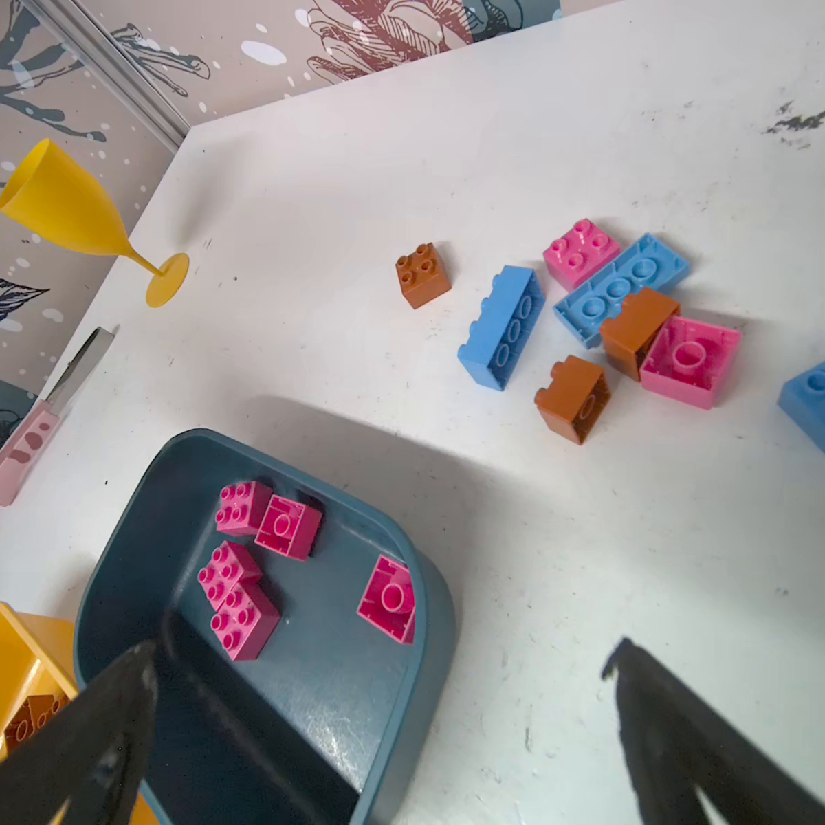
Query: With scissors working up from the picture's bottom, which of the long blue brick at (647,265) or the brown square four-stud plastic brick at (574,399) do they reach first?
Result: The brown square four-stud plastic brick.
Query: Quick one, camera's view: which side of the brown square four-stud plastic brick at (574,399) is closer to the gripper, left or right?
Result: Left.
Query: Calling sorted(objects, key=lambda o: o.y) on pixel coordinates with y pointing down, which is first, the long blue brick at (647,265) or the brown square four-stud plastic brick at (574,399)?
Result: The long blue brick.
